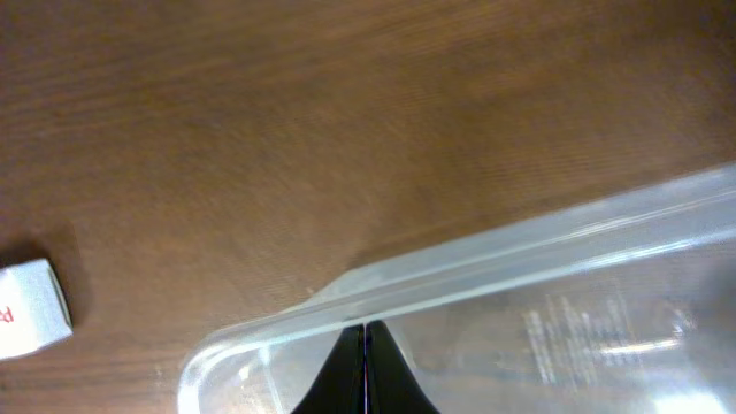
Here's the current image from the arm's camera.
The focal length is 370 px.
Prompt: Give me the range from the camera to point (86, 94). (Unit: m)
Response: 0.225 m from the camera.

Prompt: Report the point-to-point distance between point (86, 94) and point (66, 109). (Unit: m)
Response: 0.019 m or so.

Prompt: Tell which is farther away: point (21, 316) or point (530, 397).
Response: Point (21, 316), I'd say.

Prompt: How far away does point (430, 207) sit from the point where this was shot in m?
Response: It's roughly 0.182 m from the lens.

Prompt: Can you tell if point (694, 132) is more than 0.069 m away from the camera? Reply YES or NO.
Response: YES.

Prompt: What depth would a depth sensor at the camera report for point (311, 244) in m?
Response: About 0.199 m.

